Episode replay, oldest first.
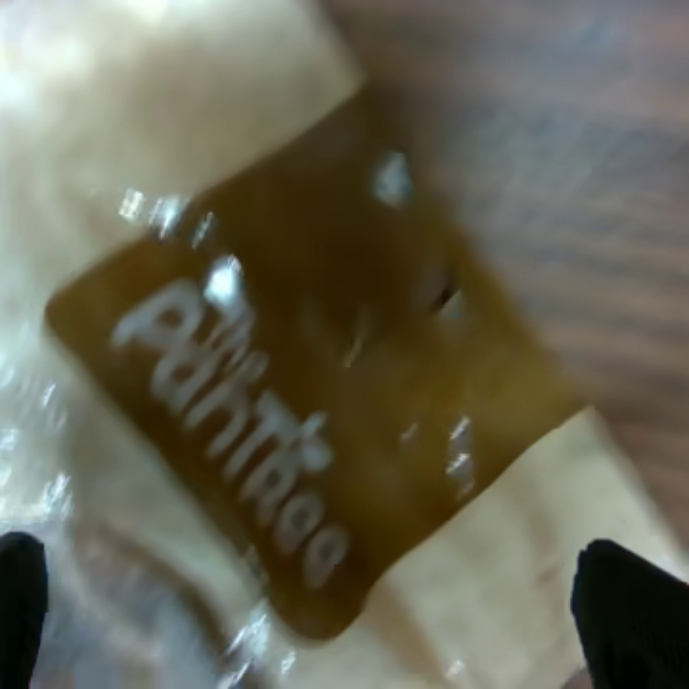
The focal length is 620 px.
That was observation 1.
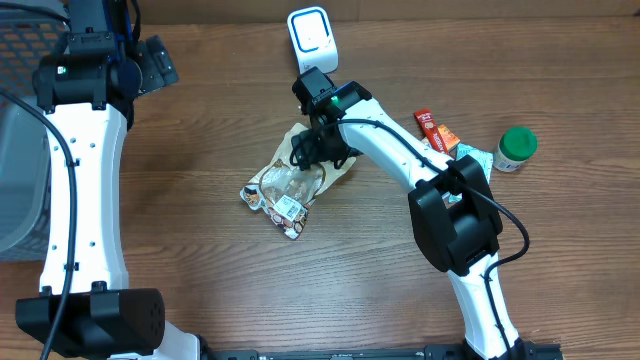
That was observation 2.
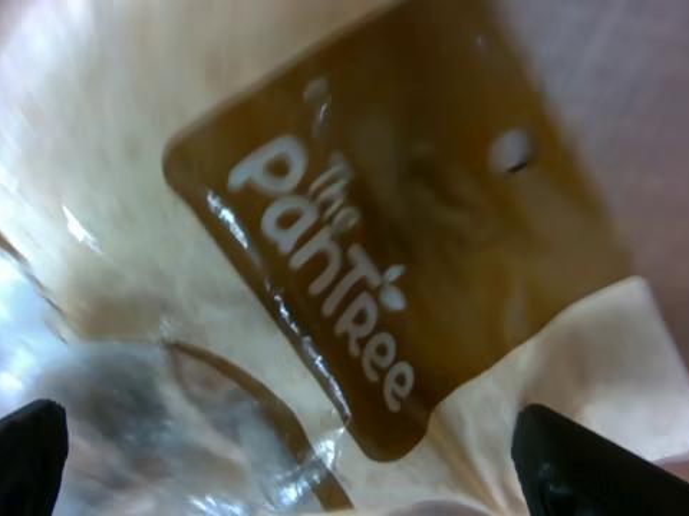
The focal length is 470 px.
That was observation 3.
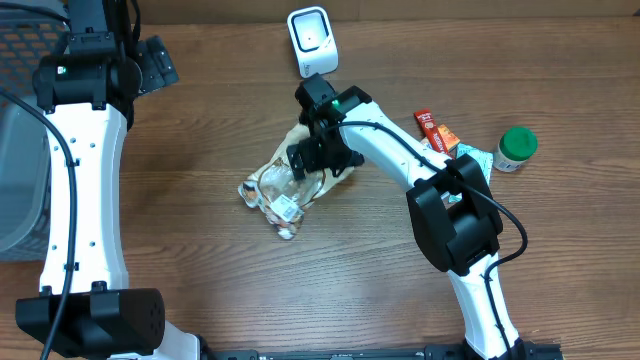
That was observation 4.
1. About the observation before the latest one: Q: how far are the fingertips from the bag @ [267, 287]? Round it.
Estimated at 3 centimetres.
